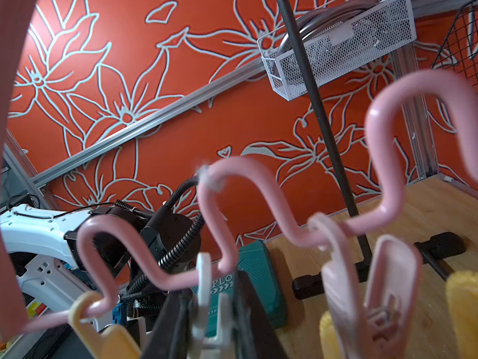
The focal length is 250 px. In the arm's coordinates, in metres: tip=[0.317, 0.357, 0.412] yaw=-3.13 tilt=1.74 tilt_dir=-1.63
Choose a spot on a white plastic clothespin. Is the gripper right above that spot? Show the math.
White plastic clothespin: at (205, 297)
Spot straight below the gripper: (212, 286)
Error right in the image ≈ -0.002 m
Error up in the image ≈ -0.007 m
Image right, in the arm's axes = (cos(yaw), sin(yaw)) = (cos(-3.13), sin(-3.13)) = (-1.000, -0.012)
Image up, in the arm's axes = (-sin(yaw), cos(yaw)) = (0.012, -1.000)
Move = error right × image right + error up × image up = -0.002 × (-1.000, -0.012) + (-0.007) × (0.012, -1.000) = (0.002, 0.007) m
New position = tip + move = (0.317, 0.357) + (0.002, 0.007) = (0.319, 0.364) m
Distance to move = √(0.002² + 0.007²) = 0.007 m
Lined up (within 0.02 m)? 0.007 < 0.02, so yes
